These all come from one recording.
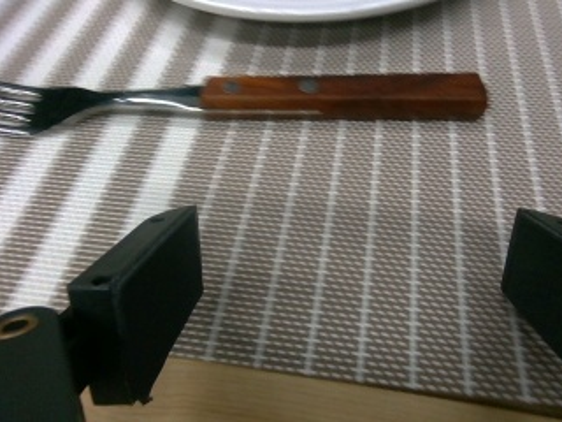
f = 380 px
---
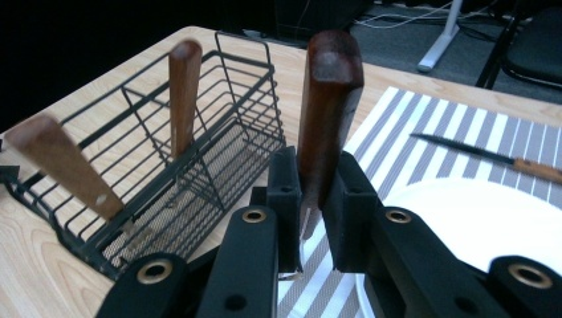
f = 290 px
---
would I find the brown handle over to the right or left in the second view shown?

left

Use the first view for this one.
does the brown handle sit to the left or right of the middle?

right

